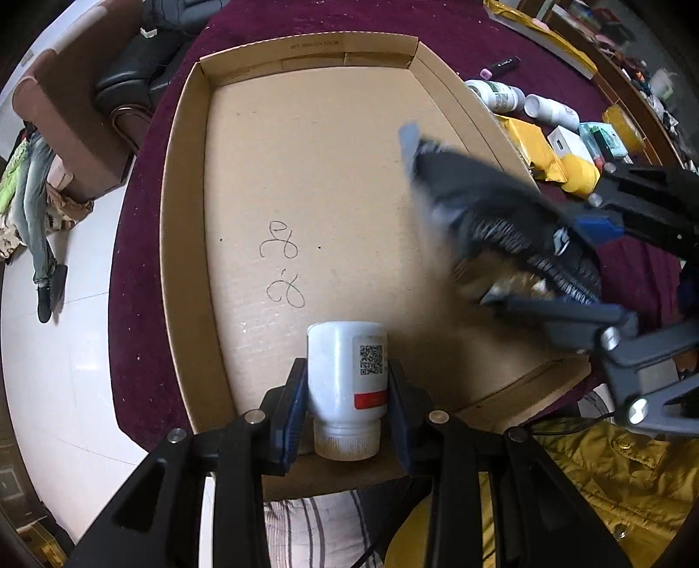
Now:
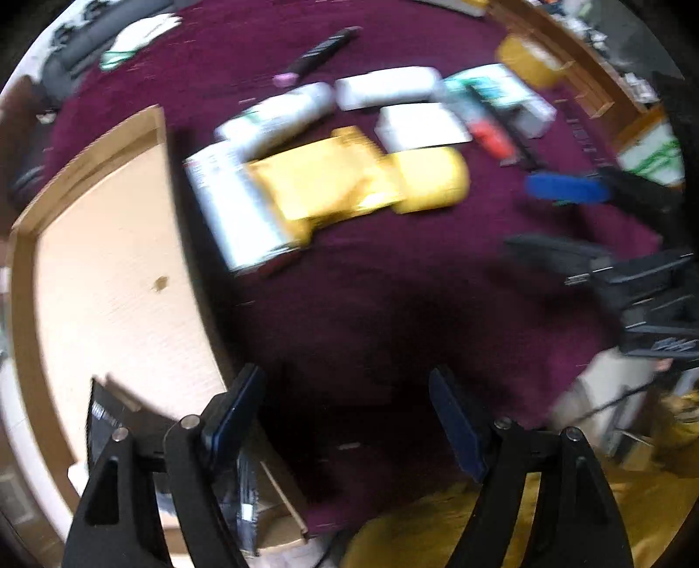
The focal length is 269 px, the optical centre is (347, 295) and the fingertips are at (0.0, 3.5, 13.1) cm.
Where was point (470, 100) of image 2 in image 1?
[597, 142]
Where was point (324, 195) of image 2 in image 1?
[540, 157]
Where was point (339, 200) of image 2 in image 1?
[545, 165]
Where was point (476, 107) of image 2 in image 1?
[600, 149]
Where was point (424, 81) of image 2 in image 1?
[574, 119]
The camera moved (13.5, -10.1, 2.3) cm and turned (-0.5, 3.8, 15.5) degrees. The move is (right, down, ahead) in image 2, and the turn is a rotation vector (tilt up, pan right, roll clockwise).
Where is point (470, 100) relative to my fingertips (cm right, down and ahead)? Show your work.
Same point in image 1: (597, 142)
Lens distortion: too large to triangulate
Depth by eye ≈ 18.2 cm
Right of the camera ≈ 11.4 cm
Down from the camera ≈ -18.2 cm
From the fingertips = (right, down, depth) - fingertips = (11.4, -18.2, 18.2) - (0.0, 3.5, 13.1) = (11.4, -21.7, 5.1) cm
Would the fingertips close on that exact spot? no
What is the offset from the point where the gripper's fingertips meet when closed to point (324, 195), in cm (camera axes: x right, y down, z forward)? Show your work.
Same point in image 1: (540, 157)
Lens distortion: too large to triangulate
Depth by eye ≈ 15.5 cm
Right of the camera ≈ -1.4 cm
Down from the camera ≈ -6.1 cm
From the fingertips = (right, down, depth) - fingertips = (-1.4, -6.1, 15.5) - (0.0, 3.5, 13.1) = (-1.4, -9.6, 2.4) cm
Would the fingertips close on that exact spot? no
